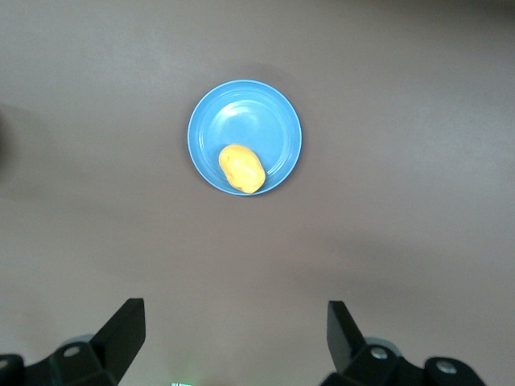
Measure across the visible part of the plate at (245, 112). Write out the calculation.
True size ≈ 20.0 cm
Opposite edges: (187, 137), (301, 137)
Apparent size = 301 - 187 = 114 px
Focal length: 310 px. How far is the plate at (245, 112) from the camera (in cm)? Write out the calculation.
Depth = focal length × true size / apparent size = 310 × 20.0 / 114 = 54.4 cm
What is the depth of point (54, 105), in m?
0.565
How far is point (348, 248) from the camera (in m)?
0.594
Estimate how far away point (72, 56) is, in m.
0.550
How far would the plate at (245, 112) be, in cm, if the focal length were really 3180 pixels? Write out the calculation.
Depth = focal length × true size / apparent size = 3180 × 20.0 / 114 = 557.9 cm
